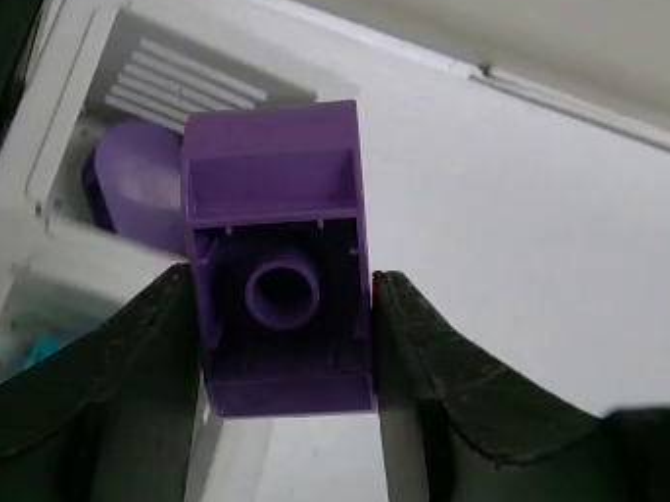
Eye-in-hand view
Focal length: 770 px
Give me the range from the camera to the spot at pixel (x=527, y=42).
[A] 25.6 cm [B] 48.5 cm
B
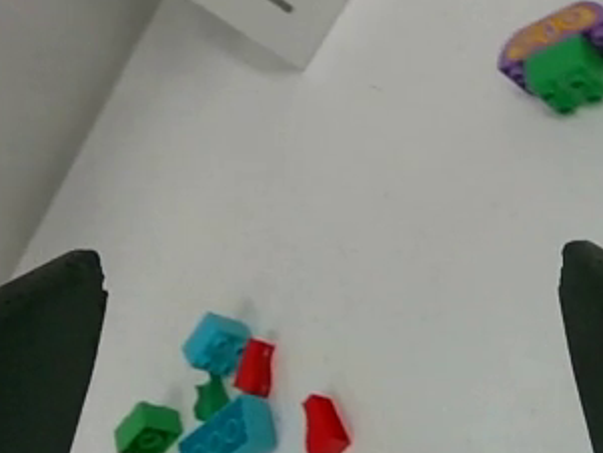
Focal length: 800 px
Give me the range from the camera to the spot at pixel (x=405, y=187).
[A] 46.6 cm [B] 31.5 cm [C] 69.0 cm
A
